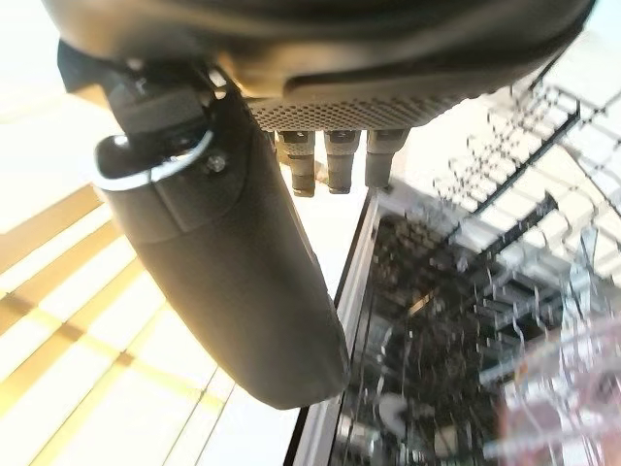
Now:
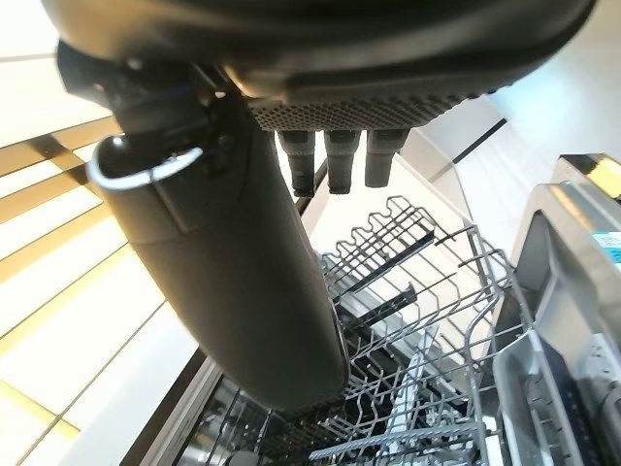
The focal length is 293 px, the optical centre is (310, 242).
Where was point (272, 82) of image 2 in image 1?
on the gripper
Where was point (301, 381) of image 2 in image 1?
on the gripper
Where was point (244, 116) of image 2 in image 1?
on the gripper
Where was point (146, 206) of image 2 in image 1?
on the gripper
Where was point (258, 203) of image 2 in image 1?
on the gripper
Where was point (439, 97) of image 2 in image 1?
on the gripper
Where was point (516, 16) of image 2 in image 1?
on the gripper
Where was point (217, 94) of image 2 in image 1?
on the gripper
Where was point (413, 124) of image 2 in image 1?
on the gripper
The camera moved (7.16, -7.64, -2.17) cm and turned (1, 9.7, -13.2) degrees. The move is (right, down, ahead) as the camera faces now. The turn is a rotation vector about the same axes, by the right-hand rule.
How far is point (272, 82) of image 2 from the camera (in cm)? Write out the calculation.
Same point in image 1: it moves with the camera, so can't triangulate
Depth ≈ 5.1 cm
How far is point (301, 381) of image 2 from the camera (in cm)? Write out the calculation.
Same point in image 1: it moves with the camera, so can't triangulate
Depth ≈ 8.7 cm
